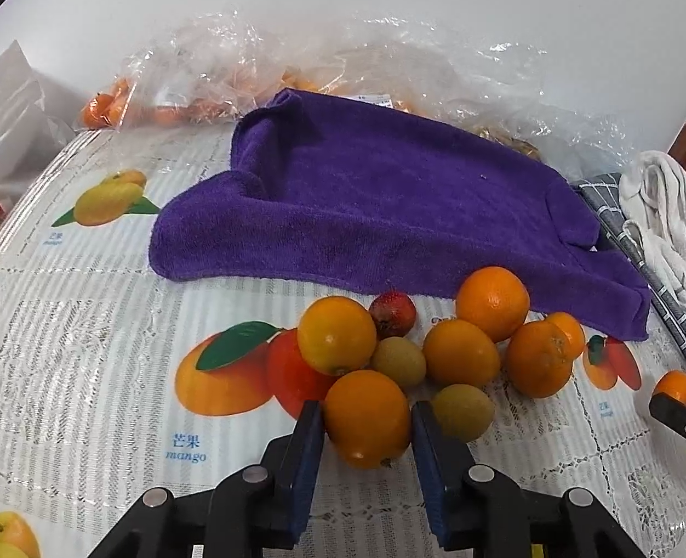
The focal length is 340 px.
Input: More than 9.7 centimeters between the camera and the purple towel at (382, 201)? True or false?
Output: True.
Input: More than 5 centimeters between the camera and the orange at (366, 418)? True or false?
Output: True.
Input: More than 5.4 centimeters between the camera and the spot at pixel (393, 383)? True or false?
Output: True.
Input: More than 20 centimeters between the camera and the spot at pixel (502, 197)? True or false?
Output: True.
